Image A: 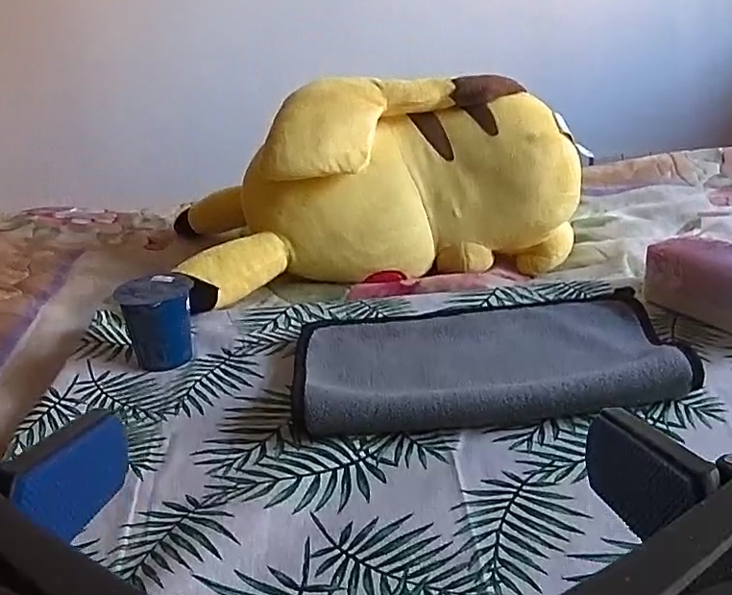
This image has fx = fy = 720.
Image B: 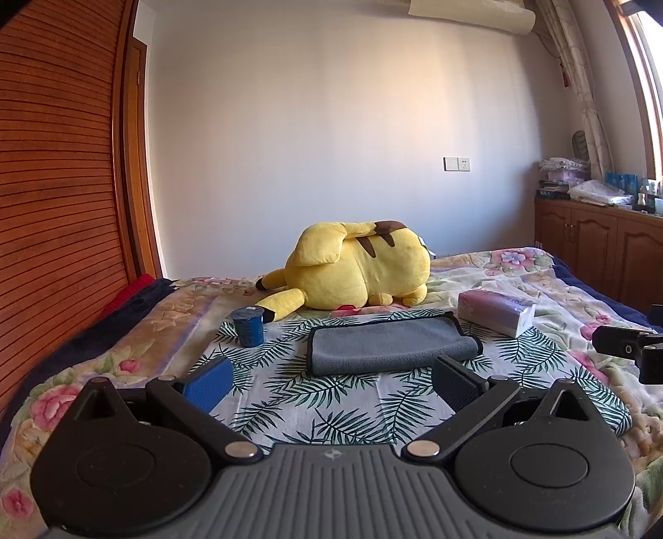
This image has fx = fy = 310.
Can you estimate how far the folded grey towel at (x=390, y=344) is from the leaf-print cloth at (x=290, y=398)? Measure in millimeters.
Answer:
Taking depth into account, the leaf-print cloth at (x=290, y=398) and the folded grey towel at (x=390, y=344) are 204mm apart.
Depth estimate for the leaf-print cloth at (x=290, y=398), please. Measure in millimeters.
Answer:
The z-distance from the camera to the leaf-print cloth at (x=290, y=398) is 398mm.
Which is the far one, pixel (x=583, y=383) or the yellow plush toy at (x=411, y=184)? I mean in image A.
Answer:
When pixel (x=583, y=383) and the yellow plush toy at (x=411, y=184) are compared by camera distance, the farther is the yellow plush toy at (x=411, y=184).
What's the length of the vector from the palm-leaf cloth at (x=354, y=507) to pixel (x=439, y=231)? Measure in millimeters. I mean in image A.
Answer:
Between the palm-leaf cloth at (x=354, y=507) and pixel (x=439, y=231), the distance is 415mm.
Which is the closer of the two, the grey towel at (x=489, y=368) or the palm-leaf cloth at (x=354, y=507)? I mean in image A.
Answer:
Comparing the grey towel at (x=489, y=368) with the palm-leaf cloth at (x=354, y=507), the nearer to the camera is the palm-leaf cloth.
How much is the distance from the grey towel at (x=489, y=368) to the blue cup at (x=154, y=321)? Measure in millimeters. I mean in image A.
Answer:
The 3D distance between the grey towel at (x=489, y=368) and the blue cup at (x=154, y=321) comes to 260mm.
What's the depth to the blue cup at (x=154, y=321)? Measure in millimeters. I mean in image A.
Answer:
Measured from the camera, the blue cup at (x=154, y=321) is 547mm away.
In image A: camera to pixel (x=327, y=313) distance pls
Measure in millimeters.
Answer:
From the lens, pixel (x=327, y=313) is about 652mm away.
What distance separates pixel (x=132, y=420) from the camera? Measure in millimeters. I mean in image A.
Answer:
The estimated depth of pixel (x=132, y=420) from the camera is 496mm.
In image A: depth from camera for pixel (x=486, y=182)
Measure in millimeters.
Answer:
Pixel (x=486, y=182) appears at a camera distance of 742mm.
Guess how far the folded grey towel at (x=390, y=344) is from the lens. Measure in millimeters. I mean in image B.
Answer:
The scene depth at the folded grey towel at (x=390, y=344) is 519mm.
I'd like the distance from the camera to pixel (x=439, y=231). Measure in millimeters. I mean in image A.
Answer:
The camera is separated from pixel (x=439, y=231) by 757mm.
